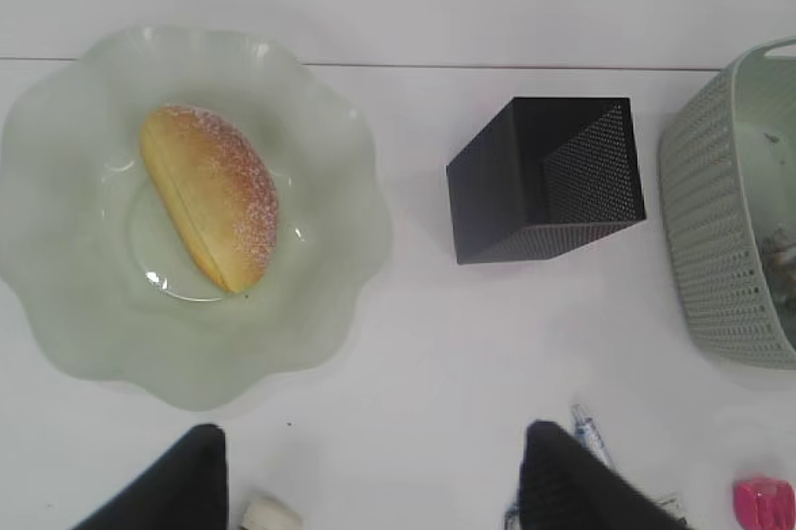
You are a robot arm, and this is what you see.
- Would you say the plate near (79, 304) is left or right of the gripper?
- Left
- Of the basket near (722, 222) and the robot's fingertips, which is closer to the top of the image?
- The basket near (722, 222)
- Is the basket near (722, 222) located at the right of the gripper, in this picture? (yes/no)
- Yes
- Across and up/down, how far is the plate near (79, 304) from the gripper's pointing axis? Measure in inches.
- 6.4 inches to the left, 2.6 inches down
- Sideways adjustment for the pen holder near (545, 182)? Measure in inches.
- 4.8 inches to the right
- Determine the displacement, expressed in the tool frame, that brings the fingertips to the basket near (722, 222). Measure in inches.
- 8.8 inches to the right, 1.5 inches down, 12.3 inches forward
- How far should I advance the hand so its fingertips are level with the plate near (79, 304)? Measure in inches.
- 9.7 inches
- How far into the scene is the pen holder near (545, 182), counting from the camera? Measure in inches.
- 18.3 inches
